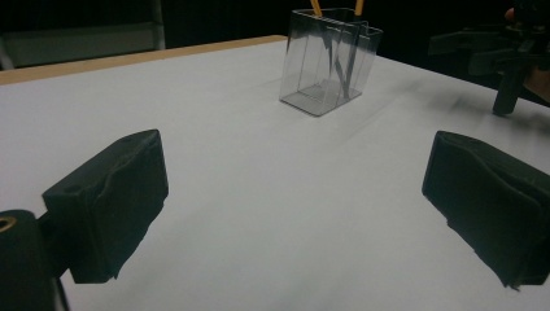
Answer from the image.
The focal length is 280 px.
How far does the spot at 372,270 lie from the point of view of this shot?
16.6 cm
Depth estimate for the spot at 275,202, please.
20.3 cm
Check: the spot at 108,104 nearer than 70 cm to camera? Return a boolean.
true
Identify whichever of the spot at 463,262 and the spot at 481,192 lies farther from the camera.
the spot at 463,262
